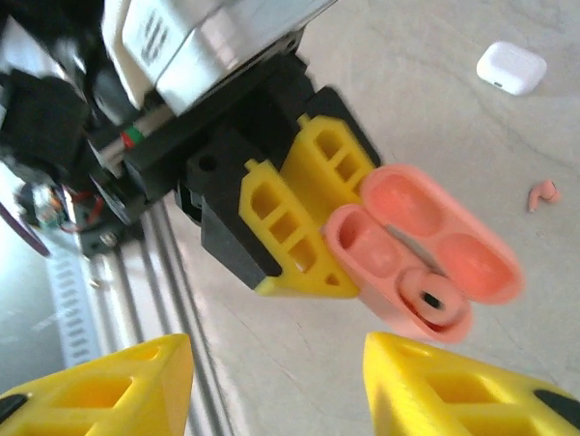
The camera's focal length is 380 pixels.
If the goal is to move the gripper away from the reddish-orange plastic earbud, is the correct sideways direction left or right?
left

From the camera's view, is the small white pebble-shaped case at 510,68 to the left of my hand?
no

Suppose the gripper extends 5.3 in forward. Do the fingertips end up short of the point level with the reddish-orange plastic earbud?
yes

